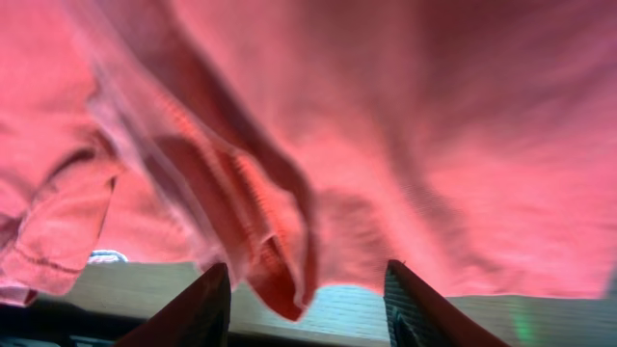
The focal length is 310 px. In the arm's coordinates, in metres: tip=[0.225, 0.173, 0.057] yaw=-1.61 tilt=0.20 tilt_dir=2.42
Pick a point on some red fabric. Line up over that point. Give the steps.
Red fabric: pixel (352, 134)
Spot straight below the gripper: (323, 170)
Offset right in the image ~ 0.012 m
Offset up in the image ~ 0.019 m
Image right, in the arm's axes = (cos(yaw), sin(yaw)) = (cos(-1.61), sin(-1.61)) = (-0.039, -0.999)
Image up, in the arm's axes = (-sin(yaw), cos(yaw)) = (0.999, -0.039)
Move = offset right * image right + offset up * image up = 0.012 * (-0.039, -0.999) + 0.019 * (0.999, -0.039) = (0.019, -0.013) m
Goal = tip + move = (0.225, 0.173) + (0.019, -0.013) = (0.244, 0.160) m
Distance to move = sqrt(0.019**2 + (-0.013)**2) = 0.023 m
Already lined up (within 0.02 m)? 0.023 >= 0.02, so no
